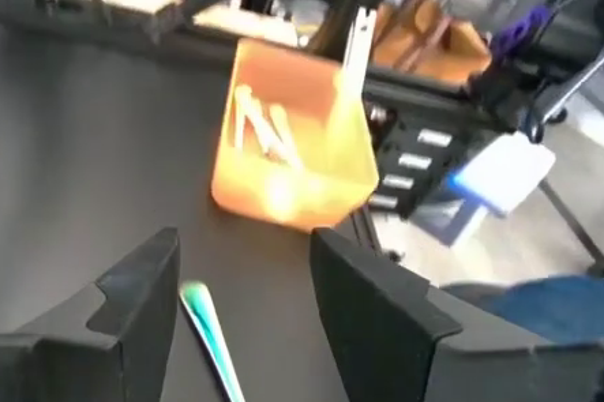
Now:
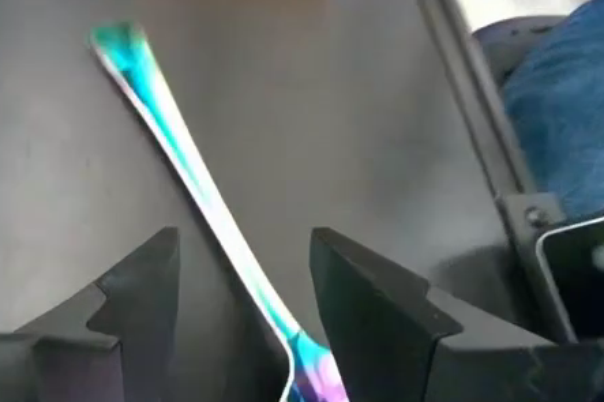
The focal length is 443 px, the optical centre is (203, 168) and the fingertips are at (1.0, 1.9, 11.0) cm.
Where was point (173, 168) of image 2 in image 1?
[219, 377]
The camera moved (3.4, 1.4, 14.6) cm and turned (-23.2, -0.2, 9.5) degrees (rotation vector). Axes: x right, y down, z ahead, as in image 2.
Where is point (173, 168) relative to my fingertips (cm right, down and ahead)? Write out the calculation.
Match in image 1: (219, 377)
Lens distortion: small
With the camera's turn undone = (219, 377) rotated by (23.2, 0.2, -9.5) degrees = (236, 180)
Shift in x = 236 - 173 = 63 px
Pixels from centre = 236 - 203 = 33 px
Depth = (focal length * move right - pixels from centre * move ahead) / shift = (443 * 3.4 - 33 * 14.6) / 63 = (1506.2 - 481.8) / 63 = 1024.4 / 63 = 16.3 cm
Right of the camera = (x - centre x) * depth / focal length = (173 - 203) * 16.3 / 443 = -1.1 cm
Down from the camera = (y - centre y) * depth / focal length = (168 - 168) * 16.3 / 443 = 0.0 cm
Offset = (right, down, depth) - fingertips = (-1.1, 0.0, 16.3) - (1.0, 1.9, 11.0) = (-2.1, -1.9, 5.3) cm
Between the fingers? no
